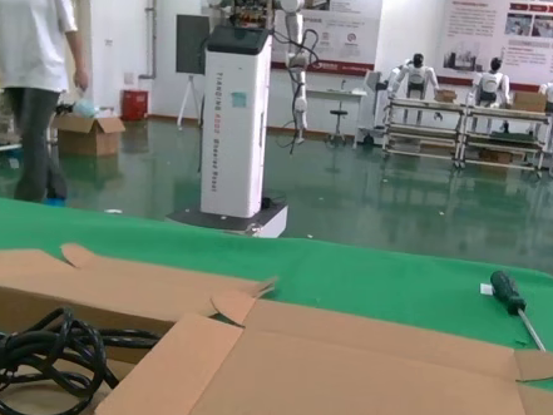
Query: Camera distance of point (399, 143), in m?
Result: about 6.182 metres
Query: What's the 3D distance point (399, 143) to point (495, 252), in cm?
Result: about 318.4 centimetres
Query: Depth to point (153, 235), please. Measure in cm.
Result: about 81.8 centimetres
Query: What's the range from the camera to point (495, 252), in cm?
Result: about 320.0 centimetres
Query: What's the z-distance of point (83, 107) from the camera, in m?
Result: about 5.270 metres
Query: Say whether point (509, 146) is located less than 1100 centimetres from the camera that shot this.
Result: yep
